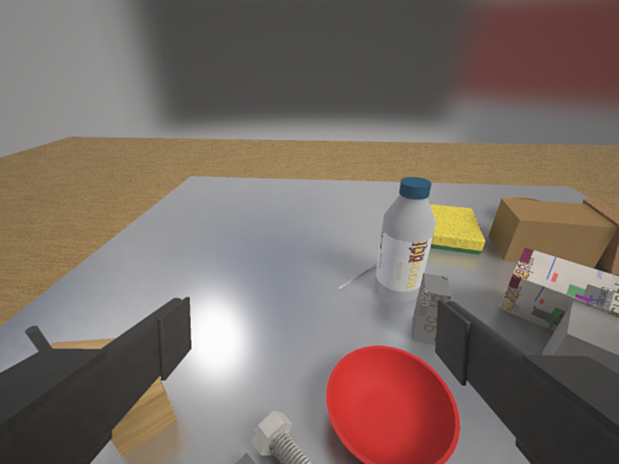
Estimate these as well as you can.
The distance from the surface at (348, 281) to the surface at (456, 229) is 192mm.
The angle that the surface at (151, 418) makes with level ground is 90 deg.
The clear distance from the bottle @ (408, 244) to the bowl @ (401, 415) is 92mm.
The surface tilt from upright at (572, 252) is 0 deg.
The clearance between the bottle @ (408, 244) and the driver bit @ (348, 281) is 14mm.
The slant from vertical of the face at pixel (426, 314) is 0 deg.
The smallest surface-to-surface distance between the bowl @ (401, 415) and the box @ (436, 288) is 40mm.
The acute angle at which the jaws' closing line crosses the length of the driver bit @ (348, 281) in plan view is 41 deg.
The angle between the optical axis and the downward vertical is 59 deg.
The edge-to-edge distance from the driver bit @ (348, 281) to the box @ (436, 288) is 86mm.
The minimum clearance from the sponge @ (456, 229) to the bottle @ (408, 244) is 83mm.
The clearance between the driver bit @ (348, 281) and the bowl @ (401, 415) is 111mm.
